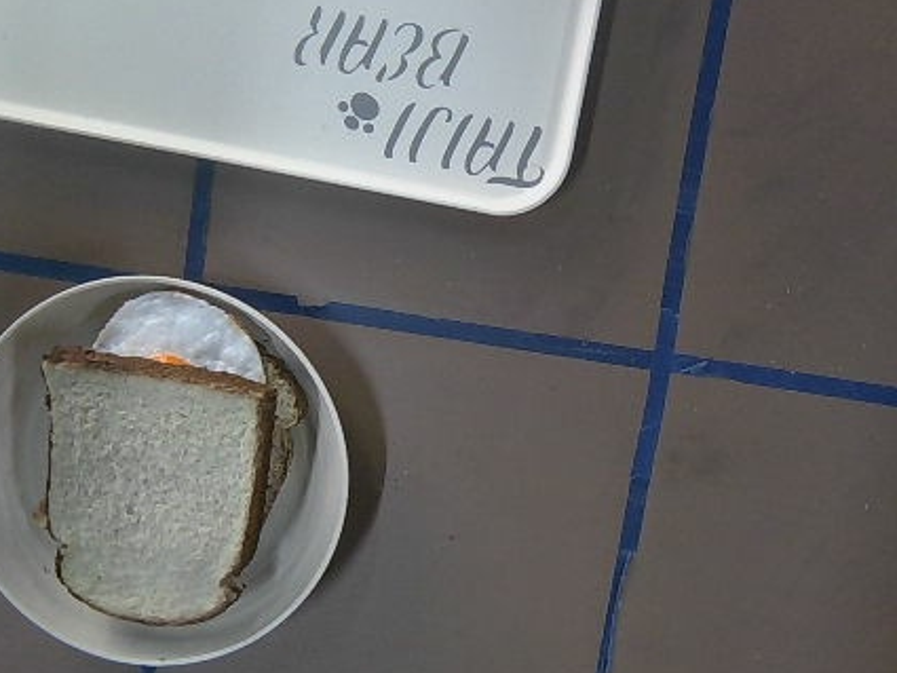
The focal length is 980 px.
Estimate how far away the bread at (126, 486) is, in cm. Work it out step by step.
Physical size ≈ 10.7 cm
Edge pixels: (49, 478), (265, 503)
Size in the image = √((265 - 49)² + (503 - 478)²) = 217 px
Distance from the camera = focal length × physical size / size in the image = 980 × 10.7 / 217 = 48.3 cm
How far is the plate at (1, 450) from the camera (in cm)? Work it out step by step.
Physical size ≈ 19.9 cm
Edge pixels: (149, 277), (149, 663)
Size in the image = 663 - 277 = 386 px
Distance from the camera = focal length × physical size / size in the image = 980 × 19.9 / 386 = 50.5 cm
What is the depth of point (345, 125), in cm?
49.0
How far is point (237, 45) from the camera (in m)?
0.487
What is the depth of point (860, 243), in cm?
49.4
